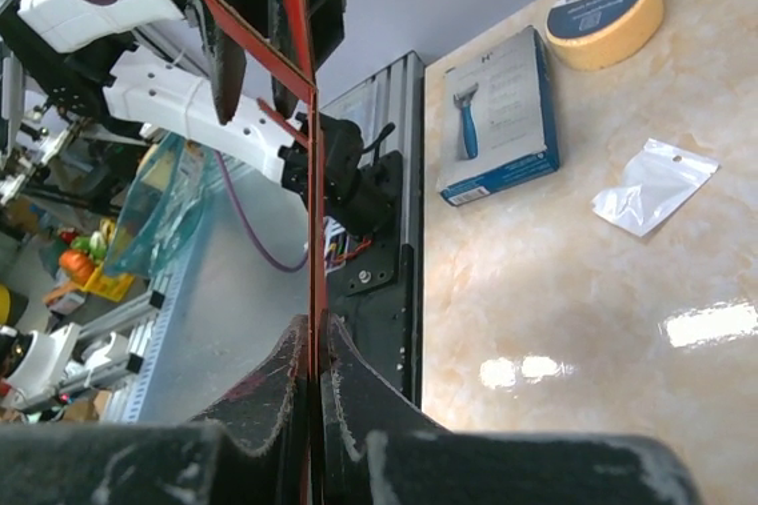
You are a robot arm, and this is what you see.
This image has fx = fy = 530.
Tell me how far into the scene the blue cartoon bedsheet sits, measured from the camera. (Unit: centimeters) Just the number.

not in this picture

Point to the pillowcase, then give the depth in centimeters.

not in view

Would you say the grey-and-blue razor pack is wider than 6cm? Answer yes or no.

yes

